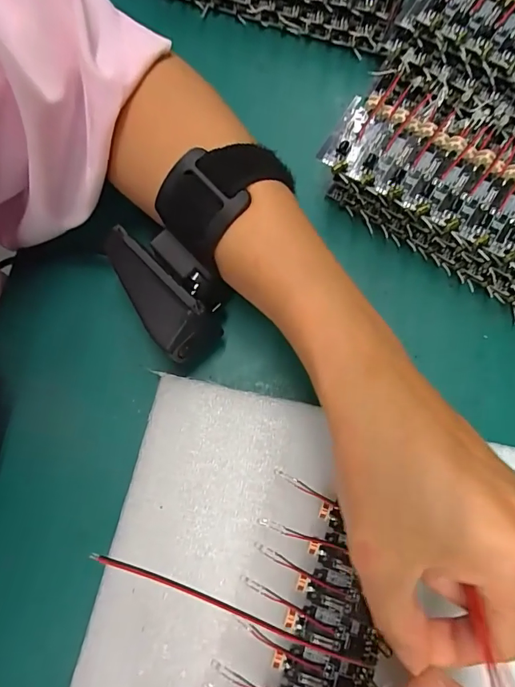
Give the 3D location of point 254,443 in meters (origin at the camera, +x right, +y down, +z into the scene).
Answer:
(-0.001, 0.050, 0.205)

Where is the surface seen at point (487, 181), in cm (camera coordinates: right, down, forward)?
(11.4, -7.8, 21.2)

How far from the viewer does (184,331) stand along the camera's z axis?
195mm

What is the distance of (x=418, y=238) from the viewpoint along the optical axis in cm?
23.2

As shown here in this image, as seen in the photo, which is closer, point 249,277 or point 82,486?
point 249,277

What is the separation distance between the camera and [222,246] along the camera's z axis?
181 mm

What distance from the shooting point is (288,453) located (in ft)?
0.662

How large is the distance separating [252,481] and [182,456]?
0.036 m

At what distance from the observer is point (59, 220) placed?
218 millimetres

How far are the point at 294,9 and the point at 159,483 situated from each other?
0.291 m

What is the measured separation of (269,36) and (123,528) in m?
0.311

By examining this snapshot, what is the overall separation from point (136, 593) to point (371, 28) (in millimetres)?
338

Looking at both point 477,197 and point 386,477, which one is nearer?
point 386,477

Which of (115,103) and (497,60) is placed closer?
(115,103)

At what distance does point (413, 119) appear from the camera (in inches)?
8.93

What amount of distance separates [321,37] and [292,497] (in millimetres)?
282

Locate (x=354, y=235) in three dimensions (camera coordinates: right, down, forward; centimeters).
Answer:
(5.7, -6.0, 24.9)

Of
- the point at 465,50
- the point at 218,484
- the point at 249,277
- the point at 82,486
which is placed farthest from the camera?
the point at 465,50

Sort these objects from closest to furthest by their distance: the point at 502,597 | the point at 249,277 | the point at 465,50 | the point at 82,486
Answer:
1. the point at 502,597
2. the point at 249,277
3. the point at 82,486
4. the point at 465,50

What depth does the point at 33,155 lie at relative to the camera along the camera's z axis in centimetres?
19.1

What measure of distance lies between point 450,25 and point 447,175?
98 millimetres

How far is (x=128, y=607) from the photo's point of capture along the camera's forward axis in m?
0.186

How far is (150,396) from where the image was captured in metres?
0.224
